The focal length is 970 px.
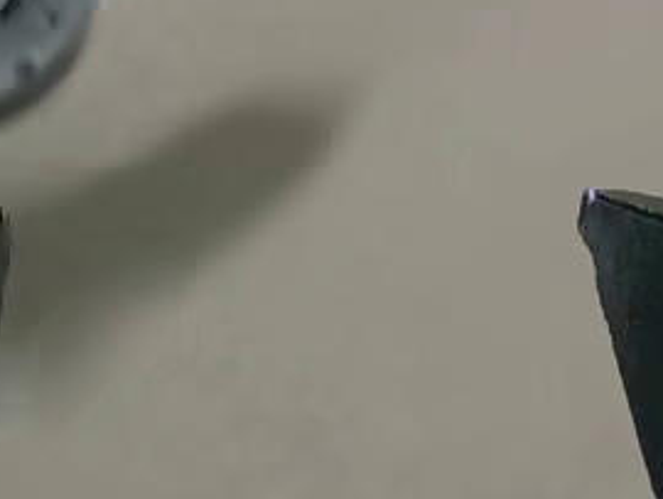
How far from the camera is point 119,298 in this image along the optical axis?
0.27 m

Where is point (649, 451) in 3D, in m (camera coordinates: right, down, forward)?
(0.028, 0.018, 0.095)

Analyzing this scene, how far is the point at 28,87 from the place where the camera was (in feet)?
0.74

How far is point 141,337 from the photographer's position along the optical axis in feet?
0.83

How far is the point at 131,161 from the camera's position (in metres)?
0.31

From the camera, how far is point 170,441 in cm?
22.6

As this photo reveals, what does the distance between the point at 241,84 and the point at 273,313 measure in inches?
4.25

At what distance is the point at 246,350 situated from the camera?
240 millimetres

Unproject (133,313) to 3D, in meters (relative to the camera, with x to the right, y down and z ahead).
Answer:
(-0.053, 0.017, 0.260)

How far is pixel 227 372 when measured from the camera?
0.775ft

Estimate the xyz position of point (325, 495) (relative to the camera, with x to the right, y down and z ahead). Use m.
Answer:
(-0.002, 0.049, 0.205)

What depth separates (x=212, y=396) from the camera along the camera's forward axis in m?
0.23

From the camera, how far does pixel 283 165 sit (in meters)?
0.29
